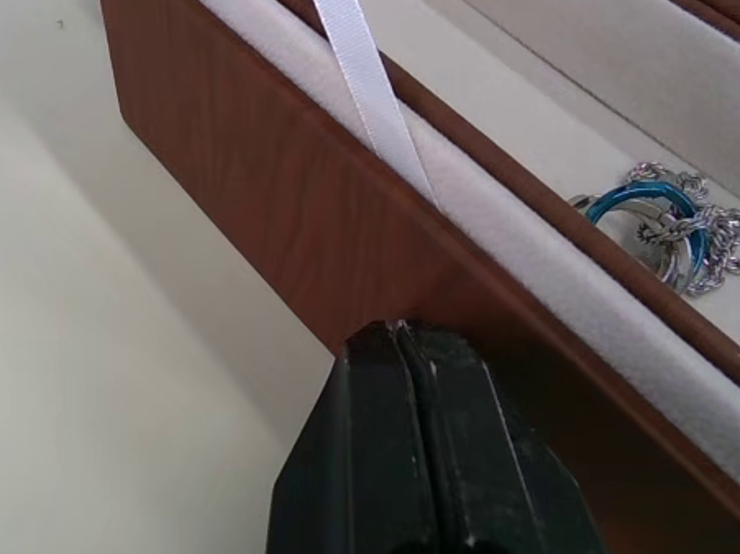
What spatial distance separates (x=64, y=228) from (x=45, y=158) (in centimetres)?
2.1

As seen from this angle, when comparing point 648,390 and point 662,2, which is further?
point 662,2

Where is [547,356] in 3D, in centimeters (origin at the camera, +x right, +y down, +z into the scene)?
(2.2, 1.0, 8.3)

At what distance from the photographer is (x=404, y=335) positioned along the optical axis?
3.31 inches

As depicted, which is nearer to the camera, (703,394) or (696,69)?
(703,394)

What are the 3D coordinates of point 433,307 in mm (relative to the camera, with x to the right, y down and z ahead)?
(9, 4, 93)

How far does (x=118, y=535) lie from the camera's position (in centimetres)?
10.0

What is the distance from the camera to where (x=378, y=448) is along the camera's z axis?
0.208 feet

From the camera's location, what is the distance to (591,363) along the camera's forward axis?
0.080 meters

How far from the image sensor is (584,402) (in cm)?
8.1

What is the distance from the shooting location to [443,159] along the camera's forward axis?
8.5cm

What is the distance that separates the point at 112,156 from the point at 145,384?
5.8 centimetres

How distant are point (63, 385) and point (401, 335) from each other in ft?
0.218

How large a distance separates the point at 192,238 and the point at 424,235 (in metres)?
0.063

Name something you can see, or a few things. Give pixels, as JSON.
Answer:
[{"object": "silver chain", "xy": [668, 223]}, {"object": "white ribbon", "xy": [340, 4]}]

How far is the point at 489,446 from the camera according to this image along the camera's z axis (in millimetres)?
65

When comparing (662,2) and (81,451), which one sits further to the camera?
(662,2)

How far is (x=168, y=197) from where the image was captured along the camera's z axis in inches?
5.54
